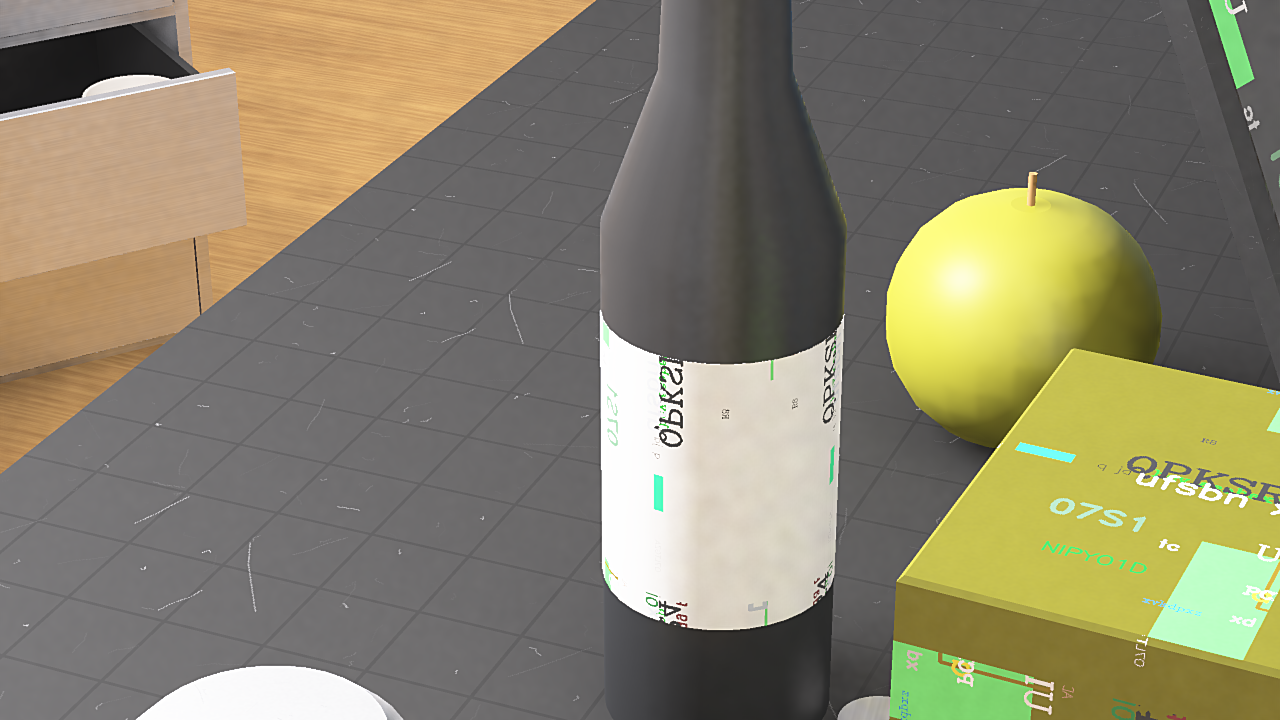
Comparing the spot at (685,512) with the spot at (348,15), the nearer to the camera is the spot at (685,512).
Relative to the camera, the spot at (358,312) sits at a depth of 91.1 centimeters.
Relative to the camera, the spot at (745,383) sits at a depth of 63.4 centimeters.
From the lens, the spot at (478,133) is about 105.0 centimeters away.
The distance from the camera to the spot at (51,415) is 230.7 centimeters.
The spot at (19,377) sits 236.6 centimeters from the camera.
